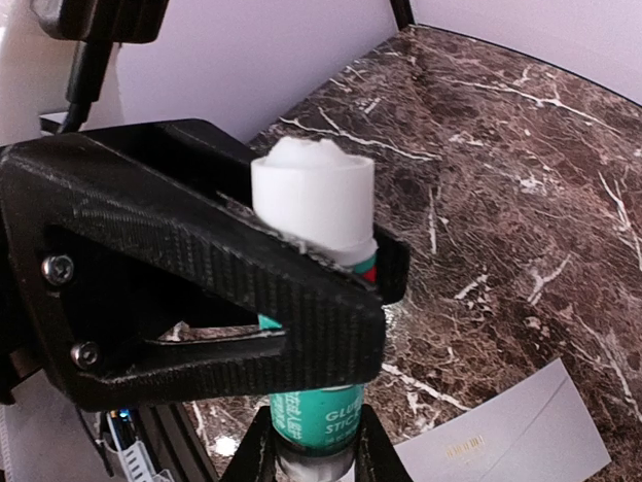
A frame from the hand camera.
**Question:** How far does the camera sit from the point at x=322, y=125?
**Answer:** 52.2 cm.

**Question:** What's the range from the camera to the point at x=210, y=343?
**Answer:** 6.6 cm.

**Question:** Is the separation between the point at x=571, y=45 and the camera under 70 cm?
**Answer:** Yes.

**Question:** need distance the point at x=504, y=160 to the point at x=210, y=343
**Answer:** 40.8 cm.

